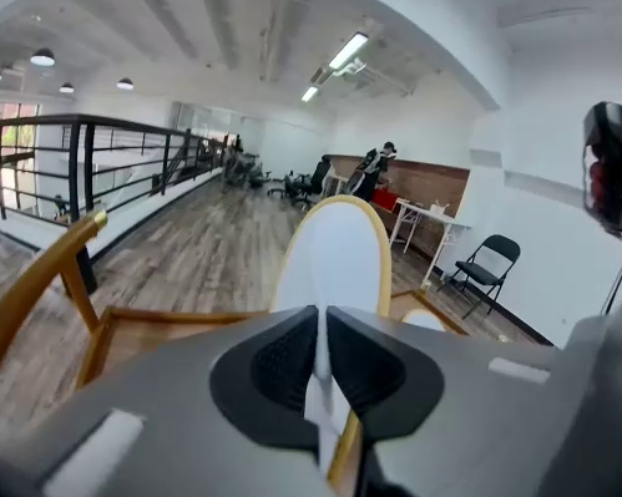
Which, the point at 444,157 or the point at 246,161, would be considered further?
the point at 246,161

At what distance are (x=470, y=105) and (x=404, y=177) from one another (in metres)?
1.598

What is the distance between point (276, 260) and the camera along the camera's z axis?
1773 mm

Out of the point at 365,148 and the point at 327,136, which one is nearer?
the point at 365,148

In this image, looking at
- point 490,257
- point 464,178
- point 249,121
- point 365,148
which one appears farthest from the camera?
point 249,121

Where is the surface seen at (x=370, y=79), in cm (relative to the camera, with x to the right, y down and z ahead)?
(117.2, -328.9, 266.4)

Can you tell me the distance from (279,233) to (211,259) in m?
1.011

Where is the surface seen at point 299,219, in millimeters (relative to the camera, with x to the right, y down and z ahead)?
(-188, -473, 3079)

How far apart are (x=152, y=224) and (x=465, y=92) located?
14.168ft

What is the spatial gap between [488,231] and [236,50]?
648.5cm

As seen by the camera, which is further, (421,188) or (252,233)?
(421,188)

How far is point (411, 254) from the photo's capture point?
2.723 metres

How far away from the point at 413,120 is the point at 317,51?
2553 millimetres

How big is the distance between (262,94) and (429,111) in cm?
492.6

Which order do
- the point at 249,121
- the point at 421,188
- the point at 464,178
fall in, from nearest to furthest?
1. the point at 464,178
2. the point at 421,188
3. the point at 249,121

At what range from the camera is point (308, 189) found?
3.777 metres

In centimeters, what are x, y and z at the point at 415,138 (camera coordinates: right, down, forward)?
(179.5, -182.2, 257.4)

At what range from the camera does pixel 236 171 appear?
4.009 m

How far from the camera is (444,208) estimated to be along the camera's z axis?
1939 mm

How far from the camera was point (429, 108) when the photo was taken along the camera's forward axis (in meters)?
2.204

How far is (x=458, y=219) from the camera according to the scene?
1.934 metres

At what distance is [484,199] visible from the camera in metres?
1.614

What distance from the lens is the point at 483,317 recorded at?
1.540 m
